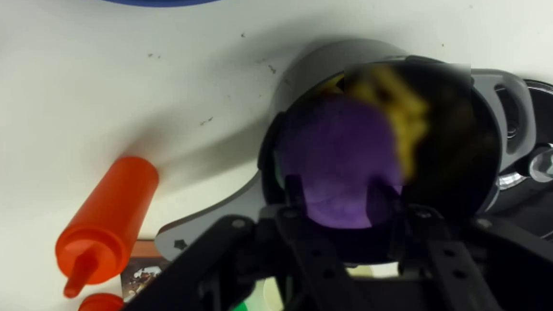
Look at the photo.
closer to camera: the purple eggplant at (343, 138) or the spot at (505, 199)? the purple eggplant at (343, 138)
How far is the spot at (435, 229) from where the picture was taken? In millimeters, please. 116 millimeters
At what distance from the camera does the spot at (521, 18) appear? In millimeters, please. 229 millimeters
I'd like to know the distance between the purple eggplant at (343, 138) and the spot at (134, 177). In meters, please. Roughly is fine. 0.14 meters
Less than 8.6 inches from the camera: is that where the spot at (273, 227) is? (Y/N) Y
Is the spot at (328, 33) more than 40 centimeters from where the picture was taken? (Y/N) N
